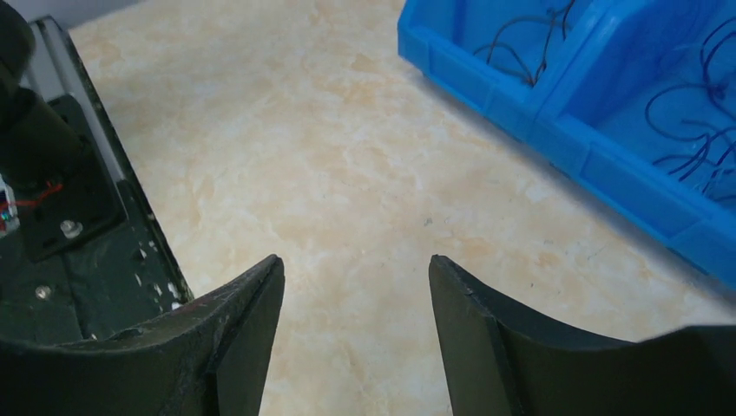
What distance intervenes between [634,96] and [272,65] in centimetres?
34.8

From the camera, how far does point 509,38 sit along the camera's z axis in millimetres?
385

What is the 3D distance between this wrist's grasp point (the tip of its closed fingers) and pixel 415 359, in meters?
0.108

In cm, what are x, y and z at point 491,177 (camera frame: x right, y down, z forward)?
(9.7, -2.6, 29.5)

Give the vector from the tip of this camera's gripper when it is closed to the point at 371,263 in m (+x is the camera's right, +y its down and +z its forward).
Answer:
(0.006, 0.016, 0.114)

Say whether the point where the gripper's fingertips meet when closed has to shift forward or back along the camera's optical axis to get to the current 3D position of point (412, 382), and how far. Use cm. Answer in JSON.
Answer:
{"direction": "forward", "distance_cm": 6.9}

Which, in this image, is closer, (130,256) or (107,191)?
(130,256)

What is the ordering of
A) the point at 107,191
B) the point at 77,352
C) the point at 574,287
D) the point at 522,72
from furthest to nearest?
the point at 522,72
the point at 107,191
the point at 574,287
the point at 77,352

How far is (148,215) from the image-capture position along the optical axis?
0.305 m

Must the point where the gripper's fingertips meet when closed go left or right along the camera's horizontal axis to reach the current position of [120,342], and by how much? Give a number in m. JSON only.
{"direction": "left", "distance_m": 0.040}

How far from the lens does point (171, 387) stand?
0.062 m

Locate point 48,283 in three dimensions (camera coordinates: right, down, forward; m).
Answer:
(-0.231, 0.053, 0.267)

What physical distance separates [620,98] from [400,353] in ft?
0.878

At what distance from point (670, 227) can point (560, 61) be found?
121 mm

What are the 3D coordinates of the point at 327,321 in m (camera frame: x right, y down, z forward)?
(-0.026, 0.072, 0.243)

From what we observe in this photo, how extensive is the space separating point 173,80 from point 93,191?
0.158 metres

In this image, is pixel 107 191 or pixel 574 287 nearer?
pixel 574 287

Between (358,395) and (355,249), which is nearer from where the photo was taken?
(358,395)

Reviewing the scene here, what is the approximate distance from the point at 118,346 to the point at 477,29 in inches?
15.96

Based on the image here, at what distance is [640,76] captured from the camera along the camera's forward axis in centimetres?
29.8

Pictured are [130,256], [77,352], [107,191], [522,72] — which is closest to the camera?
[77,352]

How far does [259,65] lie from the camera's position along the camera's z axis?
403 mm

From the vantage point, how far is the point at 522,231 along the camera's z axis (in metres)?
0.267

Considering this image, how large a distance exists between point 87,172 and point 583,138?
1.272ft

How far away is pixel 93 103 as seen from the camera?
393 millimetres

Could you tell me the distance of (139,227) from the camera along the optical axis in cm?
29.6

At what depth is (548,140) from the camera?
0.852 feet
